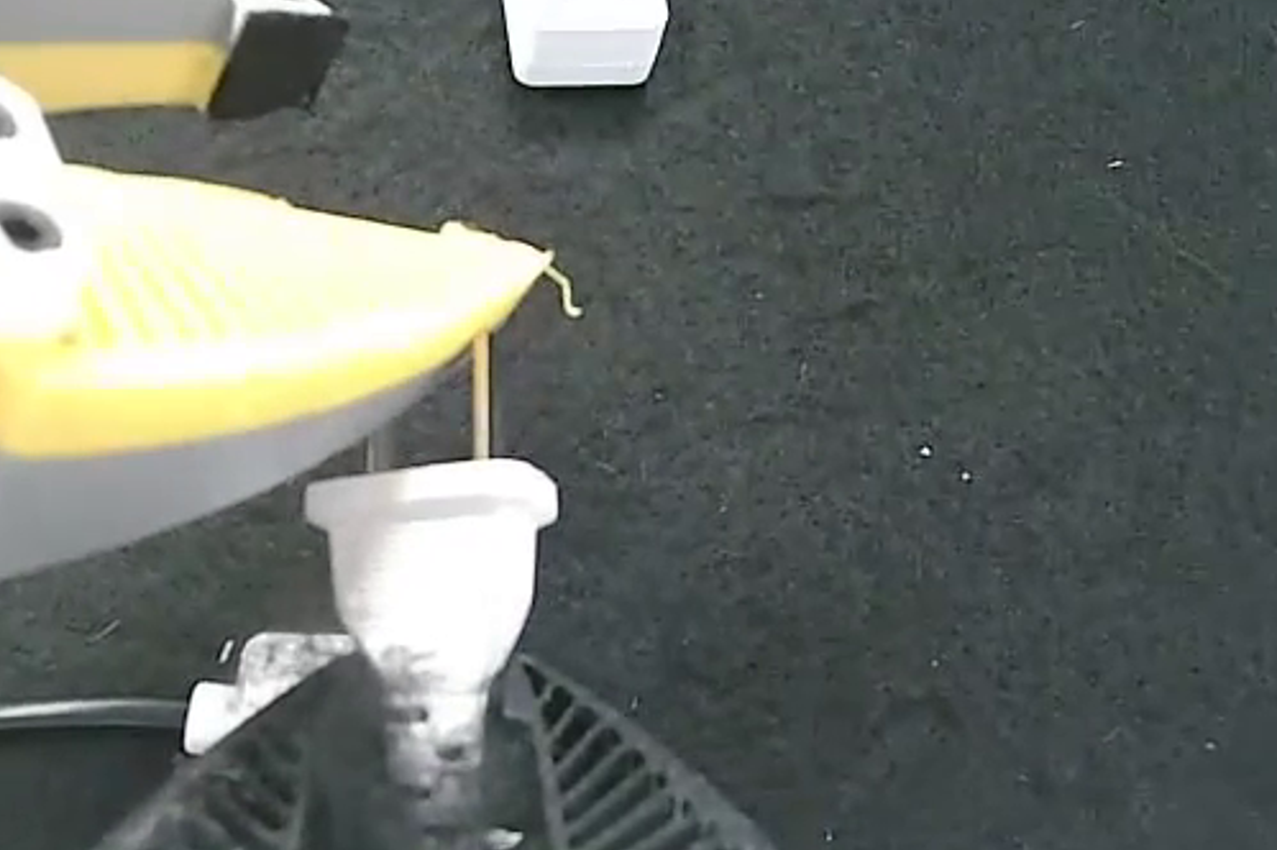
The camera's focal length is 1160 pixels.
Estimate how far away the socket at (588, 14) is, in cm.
24.3
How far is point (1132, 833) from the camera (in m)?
0.208
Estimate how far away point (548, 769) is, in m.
0.112
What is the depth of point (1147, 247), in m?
0.248
